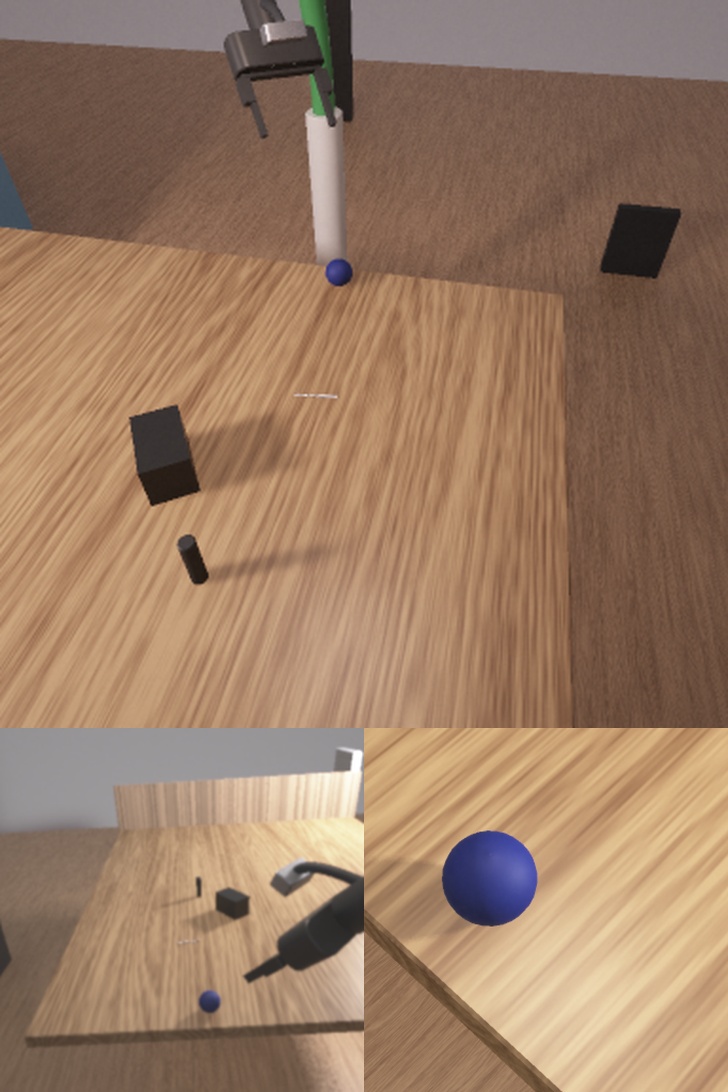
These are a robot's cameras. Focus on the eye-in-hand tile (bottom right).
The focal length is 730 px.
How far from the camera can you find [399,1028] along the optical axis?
1.206 meters

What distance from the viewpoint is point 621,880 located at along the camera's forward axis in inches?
14.22

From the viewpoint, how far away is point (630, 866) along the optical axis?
0.365 meters

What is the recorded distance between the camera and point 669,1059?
32.5 centimetres

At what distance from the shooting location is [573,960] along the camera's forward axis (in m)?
0.340

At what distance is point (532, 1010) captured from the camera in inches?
12.89
